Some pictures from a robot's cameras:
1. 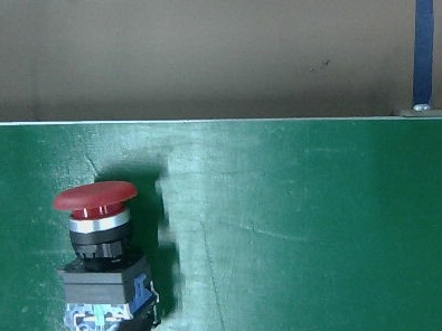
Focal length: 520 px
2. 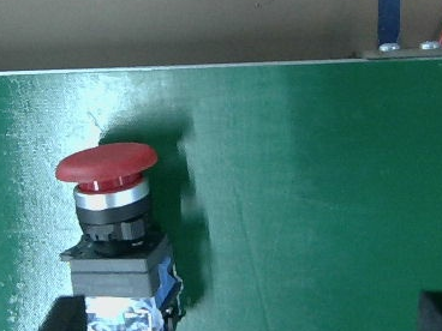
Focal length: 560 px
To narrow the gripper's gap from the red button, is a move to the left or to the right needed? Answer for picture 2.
left
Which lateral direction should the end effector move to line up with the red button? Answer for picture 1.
left
